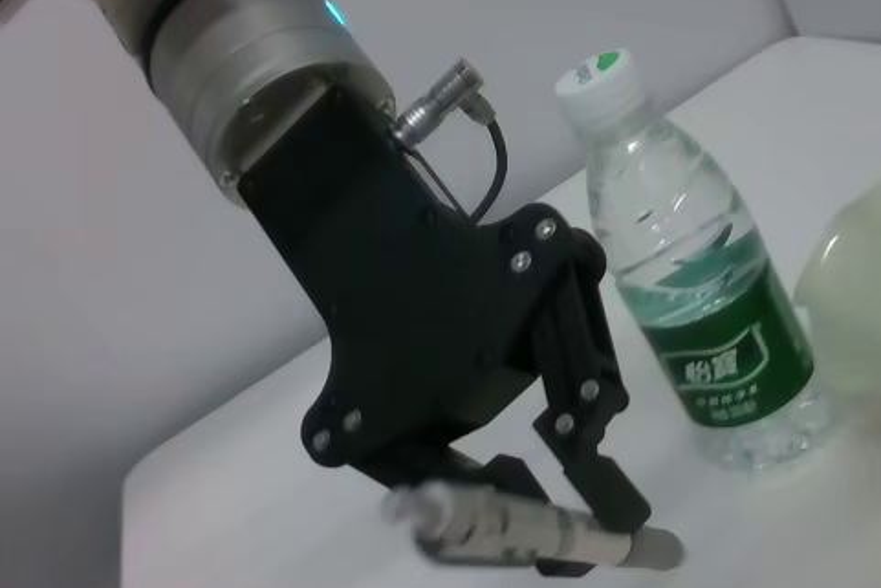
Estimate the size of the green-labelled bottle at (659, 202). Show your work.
True size: about 17.9 cm
Opposite edges: (588, 59), (788, 459)
Size in pixels = sqrt((788 - 588)^2 + (459 - 59)^2) = 447 px
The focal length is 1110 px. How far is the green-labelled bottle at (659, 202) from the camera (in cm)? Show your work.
Depth = focal length * true size / size in pixels = 1110 * 17.9 / 447 = 44.4 cm
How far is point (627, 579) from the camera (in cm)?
44.4
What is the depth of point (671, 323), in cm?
42.1
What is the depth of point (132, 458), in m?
0.797
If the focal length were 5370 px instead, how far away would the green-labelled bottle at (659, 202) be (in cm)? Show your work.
Depth = focal length * true size / size in pixels = 5370 * 17.9 / 447 = 215.0 cm
